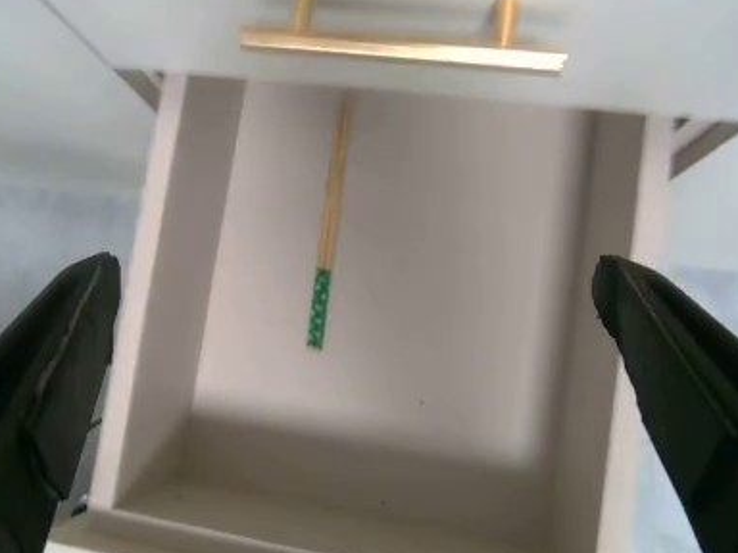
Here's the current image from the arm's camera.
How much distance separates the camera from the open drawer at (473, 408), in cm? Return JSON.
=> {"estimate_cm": 54.3}
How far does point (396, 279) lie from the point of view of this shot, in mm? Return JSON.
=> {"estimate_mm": 558}
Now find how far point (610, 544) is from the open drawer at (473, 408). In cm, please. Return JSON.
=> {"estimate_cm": 16.2}
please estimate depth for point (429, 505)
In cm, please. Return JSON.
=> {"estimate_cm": 53.6}
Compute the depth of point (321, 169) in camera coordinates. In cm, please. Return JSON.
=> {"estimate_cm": 56.8}
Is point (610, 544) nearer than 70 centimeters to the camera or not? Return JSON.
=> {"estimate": true}
